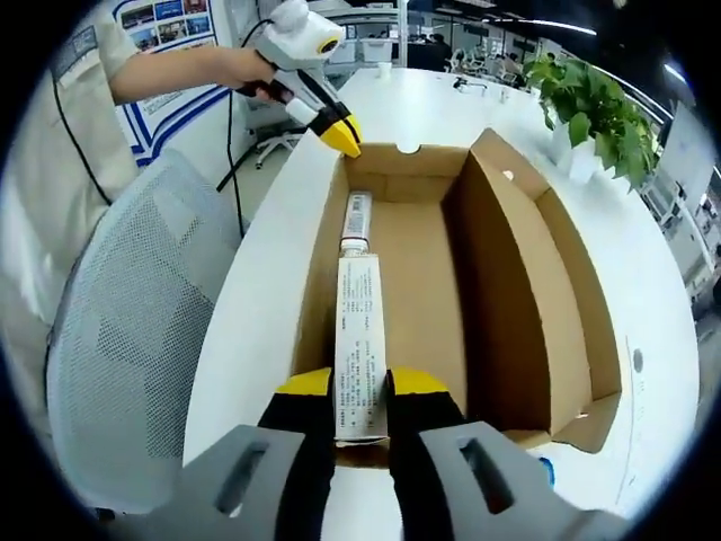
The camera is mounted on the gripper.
3D distance between the point at (411, 169) and the point at (341, 246): 5 in
range to the point at (460, 309): 9 in
the point at (341, 246) depth estimate: 9 in
extra camera distance the point at (190, 129) compared to the point at (340, 167): 36 in
nearer item, the point at (454, 392) vs the point at (411, 169): The point at (454, 392)
Euclidean the point at (340, 167)–the point at (160, 266): 10 in
viewer distance to the point at (160, 266): 8 in
